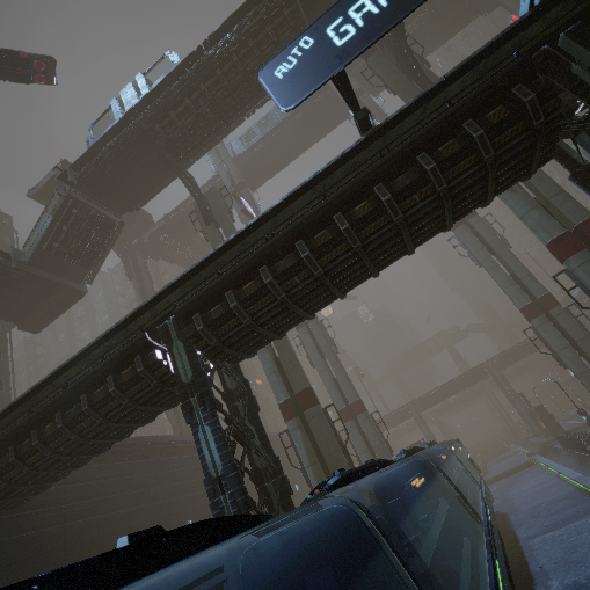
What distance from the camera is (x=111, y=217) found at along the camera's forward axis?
29.5 m

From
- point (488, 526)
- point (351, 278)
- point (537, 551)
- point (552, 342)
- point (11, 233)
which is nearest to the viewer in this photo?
point (351, 278)

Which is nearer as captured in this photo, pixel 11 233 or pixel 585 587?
pixel 585 587

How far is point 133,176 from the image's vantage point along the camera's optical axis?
2718 centimetres

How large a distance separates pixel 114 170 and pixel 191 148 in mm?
5680

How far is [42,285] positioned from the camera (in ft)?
90.5

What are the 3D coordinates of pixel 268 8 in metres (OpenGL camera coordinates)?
(-1.60, 16.80, -22.64)

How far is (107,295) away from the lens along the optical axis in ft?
243

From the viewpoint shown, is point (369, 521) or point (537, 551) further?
point (537, 551)

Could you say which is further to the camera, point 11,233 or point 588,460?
point 11,233

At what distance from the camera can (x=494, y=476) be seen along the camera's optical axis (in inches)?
1759

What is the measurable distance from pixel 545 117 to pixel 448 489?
35.6 ft

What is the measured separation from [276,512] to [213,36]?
1011 inches

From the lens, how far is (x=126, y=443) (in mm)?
24675

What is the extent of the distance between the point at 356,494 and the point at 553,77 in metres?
17.4

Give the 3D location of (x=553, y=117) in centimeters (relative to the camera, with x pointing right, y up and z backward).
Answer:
(657, 450, -978)

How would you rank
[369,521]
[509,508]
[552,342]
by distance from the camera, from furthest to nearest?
1. [509,508]
2. [552,342]
3. [369,521]

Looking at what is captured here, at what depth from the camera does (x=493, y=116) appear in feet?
32.0

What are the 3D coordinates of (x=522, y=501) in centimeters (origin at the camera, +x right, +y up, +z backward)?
(1695, -1546, -2728)

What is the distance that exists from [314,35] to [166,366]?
10.7m

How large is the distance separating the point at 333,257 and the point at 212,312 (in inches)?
162

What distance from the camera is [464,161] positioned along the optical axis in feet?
32.6

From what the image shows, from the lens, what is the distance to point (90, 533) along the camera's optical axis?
18.7 meters
